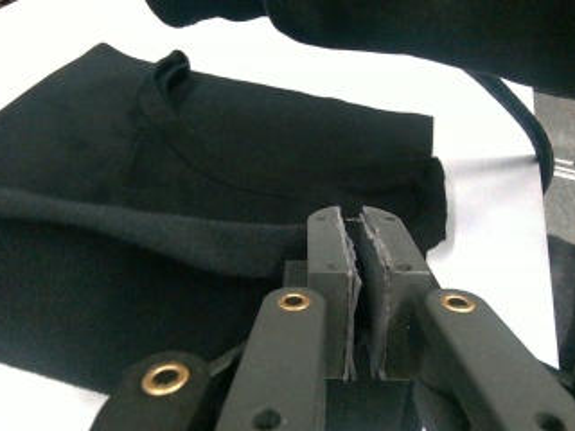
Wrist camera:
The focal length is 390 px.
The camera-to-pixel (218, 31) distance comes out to 41.6 cm.
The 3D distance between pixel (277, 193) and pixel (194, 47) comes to 22.1 cm.
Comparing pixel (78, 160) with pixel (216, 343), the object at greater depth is pixel (78, 160).
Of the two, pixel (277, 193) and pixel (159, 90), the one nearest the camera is pixel (277, 193).
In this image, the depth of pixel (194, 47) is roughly 39.4 cm.
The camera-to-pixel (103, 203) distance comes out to 25.5 cm.
